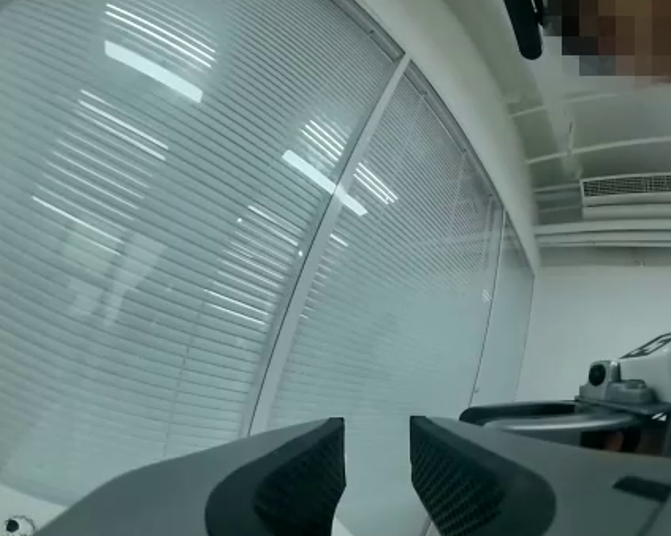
the surface at x=282, y=424 camera distance (centimeters):
51.4
farther object (the surface at x=415, y=380 | the surface at x=165, y=317):
surface at x=415, y=380
the surface at x=253, y=255 depth estimate (centimeters):
52.4
spatial distance the surface at x=542, y=179 to the surface at x=165, y=317 (centimeters):
324.3
